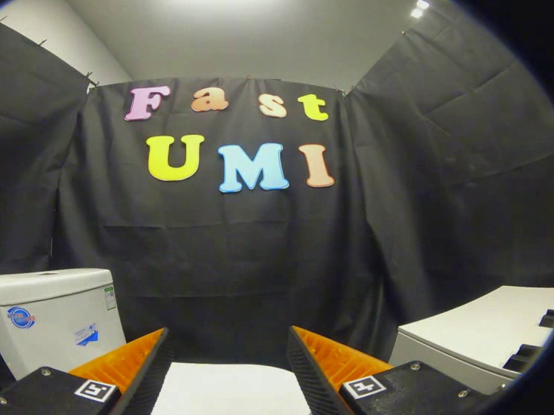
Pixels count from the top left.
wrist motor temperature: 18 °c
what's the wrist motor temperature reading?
18 °c
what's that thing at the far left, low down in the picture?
it's a white thing that looks like a toilet tank, with blue stickers on it.
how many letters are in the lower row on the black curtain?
three letters
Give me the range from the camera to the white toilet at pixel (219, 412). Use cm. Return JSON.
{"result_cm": 28.9}
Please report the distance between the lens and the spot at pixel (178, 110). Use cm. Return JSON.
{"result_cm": 137.9}
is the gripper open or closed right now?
the gripper is open.
